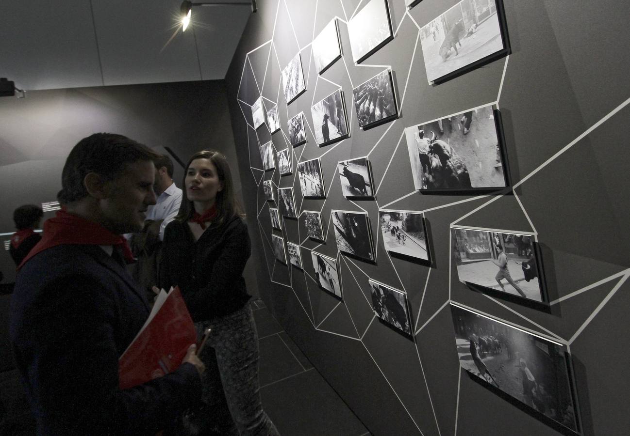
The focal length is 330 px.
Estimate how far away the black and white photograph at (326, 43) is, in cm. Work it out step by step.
Opposite edges: (335, 19), (318, 74)
Actual span ≈ 29.1 cm
Span in pixels = sqrt((335 - 318)^2 + (74 - 19)^2) = 58 px
Depth = focal length * actual span / span in pixels = 330 * 29.1 / 58 = 165.6 cm
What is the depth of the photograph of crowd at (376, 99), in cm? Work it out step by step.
Opposite edges: (375, 75), (386, 123)
Actual span ≈ 20.0 cm
Span in pixels = sqrt((386 - 375)^2 + (123 - 75)^2) = 49 px
Depth = focal length * actual span / span in pixels = 330 * 20.0 / 49 = 134.7 cm
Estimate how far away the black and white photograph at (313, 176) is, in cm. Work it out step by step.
Opposite edges: (309, 160), (315, 199)
Actual span ≈ 25.3 cm
Span in pixels = sqrt((315 - 309)^2 + (199 - 160)^2) = 39 px
Depth = focal length * actual span / span in pixels = 330 * 25.3 / 39 = 214.1 cm
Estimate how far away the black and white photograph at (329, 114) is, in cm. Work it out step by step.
Opposite edges: (327, 96), (334, 142)
Actual span ≈ 24.9 cm
Span in pixels = sqrt((334 - 327)^2 + (142 - 96)^2) = 47 px
Depth = focal length * actual span / span in pixels = 330 * 24.9 / 47 = 174.8 cm
